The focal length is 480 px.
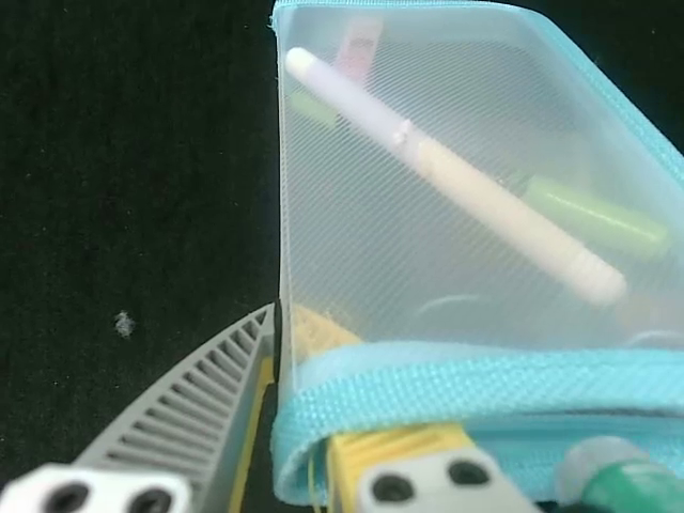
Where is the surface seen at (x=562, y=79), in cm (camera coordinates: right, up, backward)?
(10.9, 8.0, -22.9)

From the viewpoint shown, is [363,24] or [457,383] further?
[363,24]

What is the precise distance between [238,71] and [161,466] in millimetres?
226

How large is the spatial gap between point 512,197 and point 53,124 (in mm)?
223

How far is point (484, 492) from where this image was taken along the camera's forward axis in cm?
7.0

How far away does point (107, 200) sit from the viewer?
0.25 metres

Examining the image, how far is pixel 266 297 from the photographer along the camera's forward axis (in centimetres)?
25.4

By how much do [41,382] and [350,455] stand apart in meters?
0.22

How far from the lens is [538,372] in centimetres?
9.0

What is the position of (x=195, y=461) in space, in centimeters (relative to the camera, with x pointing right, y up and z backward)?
(-2.3, -3.6, -8.3)

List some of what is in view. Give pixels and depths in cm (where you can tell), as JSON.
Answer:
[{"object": "cream pen", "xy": [502, 208], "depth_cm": 18.4}, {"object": "turquoise zip band", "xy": [428, 391]}, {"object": "lime-green highlighter", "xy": [599, 219]}]

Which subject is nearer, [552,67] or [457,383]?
[457,383]

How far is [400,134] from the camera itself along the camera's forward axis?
0.21m

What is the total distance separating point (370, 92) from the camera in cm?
22.5

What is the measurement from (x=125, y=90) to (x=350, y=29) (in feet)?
0.39

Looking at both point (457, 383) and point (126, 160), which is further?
point (126, 160)

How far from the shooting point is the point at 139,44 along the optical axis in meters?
0.26

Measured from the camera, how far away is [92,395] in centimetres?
24.2
